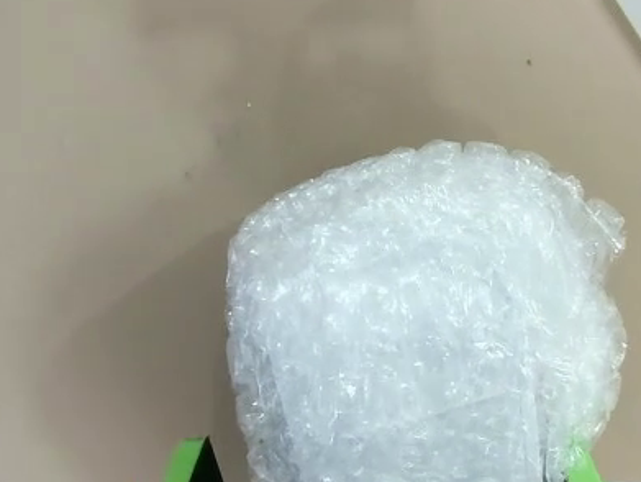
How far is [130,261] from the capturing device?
0.552 feet

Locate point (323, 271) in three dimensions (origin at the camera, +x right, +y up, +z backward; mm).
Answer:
(1, -5, -105)

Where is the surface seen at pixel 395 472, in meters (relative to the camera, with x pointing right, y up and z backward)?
(0.013, -0.043, -0.103)

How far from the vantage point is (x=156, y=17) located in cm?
15.8

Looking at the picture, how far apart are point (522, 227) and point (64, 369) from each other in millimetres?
140

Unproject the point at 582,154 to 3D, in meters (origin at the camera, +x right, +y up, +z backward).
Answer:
(0.084, 0.029, -0.179)

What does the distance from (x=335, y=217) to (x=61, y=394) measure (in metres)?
0.117

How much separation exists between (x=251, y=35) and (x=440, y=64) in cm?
5.6

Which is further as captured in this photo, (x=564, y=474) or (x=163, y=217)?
(x=163, y=217)

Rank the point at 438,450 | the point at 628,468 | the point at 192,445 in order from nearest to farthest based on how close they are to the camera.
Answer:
the point at 438,450
the point at 192,445
the point at 628,468

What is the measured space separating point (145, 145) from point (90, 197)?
22 millimetres

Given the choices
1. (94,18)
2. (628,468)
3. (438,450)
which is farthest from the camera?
(628,468)

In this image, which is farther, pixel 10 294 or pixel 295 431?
pixel 10 294

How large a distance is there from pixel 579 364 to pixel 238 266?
0.069m

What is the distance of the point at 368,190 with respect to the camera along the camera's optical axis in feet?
0.366

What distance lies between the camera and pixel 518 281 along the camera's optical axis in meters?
0.106

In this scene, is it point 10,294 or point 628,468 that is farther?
point 628,468

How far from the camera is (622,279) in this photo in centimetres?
18.8

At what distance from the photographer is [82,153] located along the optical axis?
0.530 feet

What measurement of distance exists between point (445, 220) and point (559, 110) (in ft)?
0.309

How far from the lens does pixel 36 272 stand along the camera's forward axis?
16.5cm

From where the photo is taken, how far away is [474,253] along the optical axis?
10.5cm

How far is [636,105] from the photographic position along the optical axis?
0.584 ft
